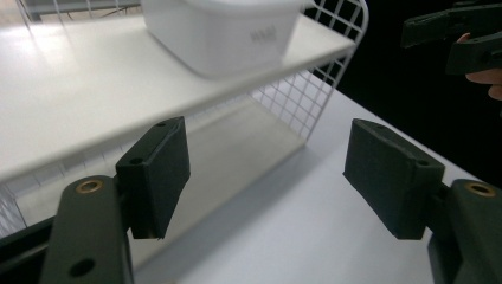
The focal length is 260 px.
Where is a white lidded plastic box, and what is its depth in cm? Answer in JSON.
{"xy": [225, 33], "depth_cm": 19.6}
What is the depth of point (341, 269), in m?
0.33
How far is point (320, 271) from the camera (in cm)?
32.1
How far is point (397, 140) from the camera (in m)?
0.09
